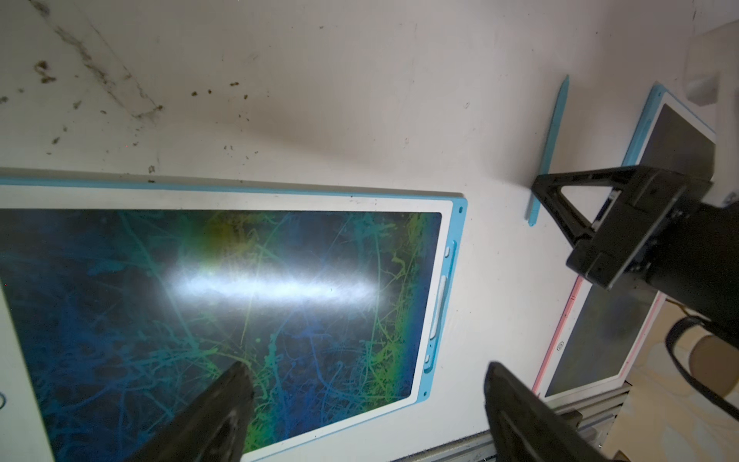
Q: For my depth test, please say which of the stylus at (553, 131) and point (164, 266) is the farther object.
A: Between the stylus at (553, 131) and point (164, 266), the object deeper in the scene is the stylus at (553, 131).
Q: What's the distance to point (442, 265) from the camera position? I need it in m.
A: The depth of point (442, 265) is 0.22 meters.
Q: Estimate the distance between the camera and point (505, 110). I need it in m.
A: The distance between the lens and point (505, 110) is 0.20 meters.
Q: Where along the depth axis is point (105, 297), counting from the camera? I need it in m.
A: Point (105, 297) is at a depth of 0.13 meters.
Q: i need the depth for point (411, 213)
I need it in m.
A: In camera coordinates, point (411, 213) has a depth of 0.19 meters.
